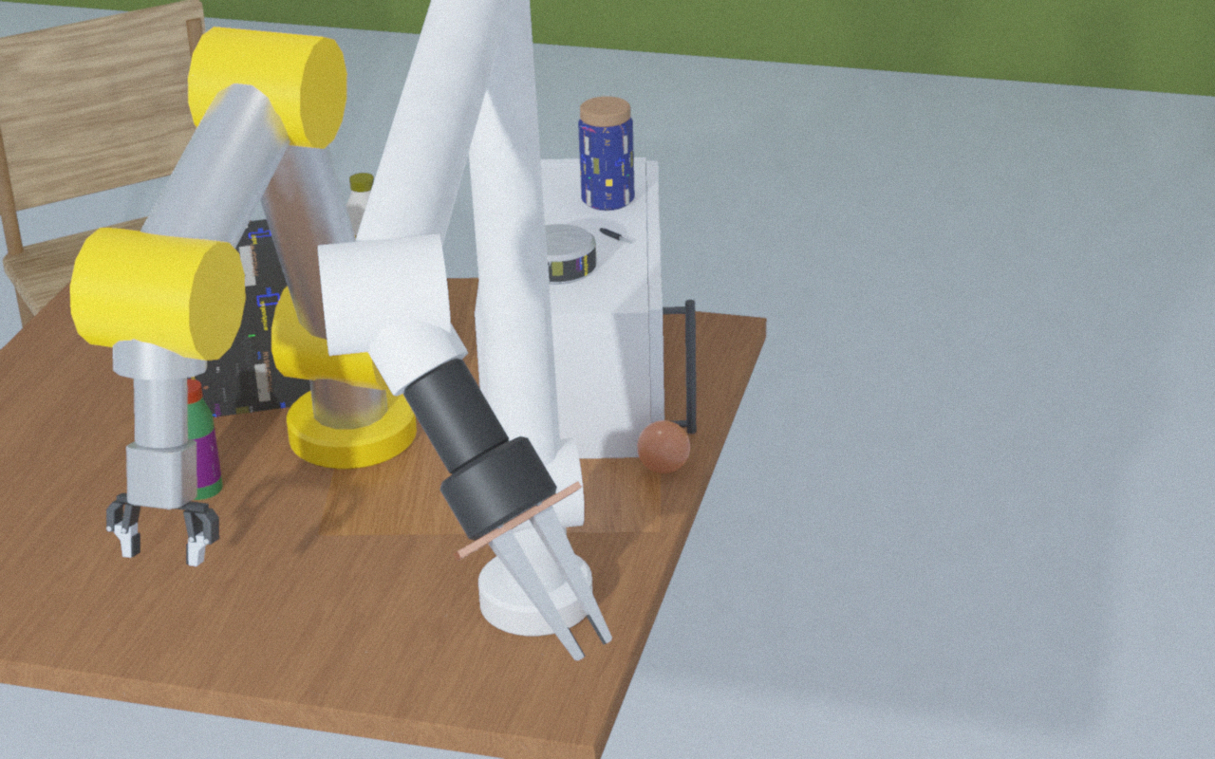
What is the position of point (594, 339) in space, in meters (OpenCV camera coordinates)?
(-0.014, -0.043, 2.216)

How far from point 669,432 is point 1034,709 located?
1301mm

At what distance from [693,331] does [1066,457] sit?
184.3 centimetres

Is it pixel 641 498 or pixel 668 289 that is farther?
pixel 668 289

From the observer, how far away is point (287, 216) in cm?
209.9

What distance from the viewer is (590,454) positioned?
7.508 ft

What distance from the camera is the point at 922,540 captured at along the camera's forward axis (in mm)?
3695

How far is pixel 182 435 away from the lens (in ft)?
6.270

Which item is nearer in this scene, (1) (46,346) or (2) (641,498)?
(2) (641,498)

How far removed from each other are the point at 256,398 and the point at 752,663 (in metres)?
1.278

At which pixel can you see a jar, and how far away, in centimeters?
(607, 153), 237.2 centimeters

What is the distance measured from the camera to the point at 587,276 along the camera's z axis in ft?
7.463

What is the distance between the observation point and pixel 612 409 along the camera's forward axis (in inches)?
88.94

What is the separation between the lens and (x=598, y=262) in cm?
230.3

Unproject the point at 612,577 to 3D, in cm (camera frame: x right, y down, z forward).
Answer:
(0.5, 19.8, 209.8)

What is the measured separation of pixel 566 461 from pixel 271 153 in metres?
0.400

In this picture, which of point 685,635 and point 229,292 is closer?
point 229,292

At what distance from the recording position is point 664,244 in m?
4.729
